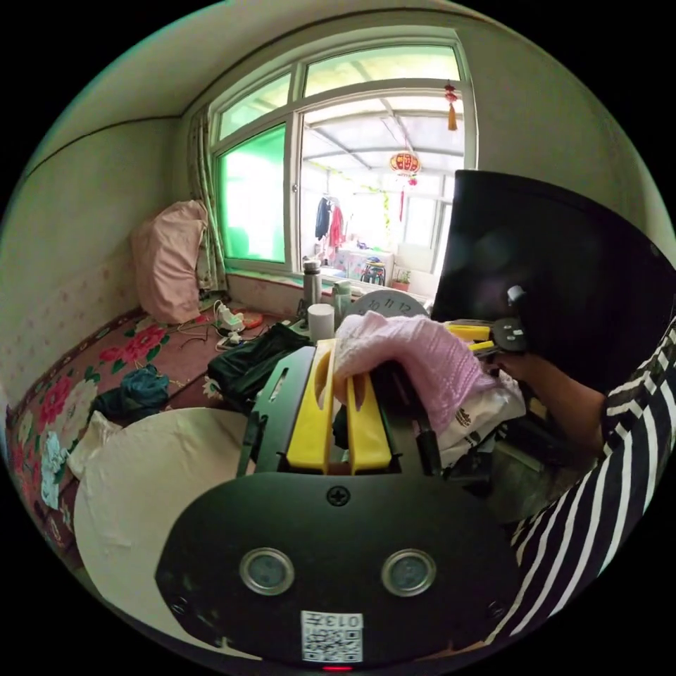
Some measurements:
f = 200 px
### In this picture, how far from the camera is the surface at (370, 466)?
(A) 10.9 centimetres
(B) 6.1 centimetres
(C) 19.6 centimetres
B

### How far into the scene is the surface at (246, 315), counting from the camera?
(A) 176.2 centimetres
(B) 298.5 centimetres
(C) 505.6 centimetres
A

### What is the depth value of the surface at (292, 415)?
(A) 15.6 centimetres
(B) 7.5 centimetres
B

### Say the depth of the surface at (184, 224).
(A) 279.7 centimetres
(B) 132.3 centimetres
B

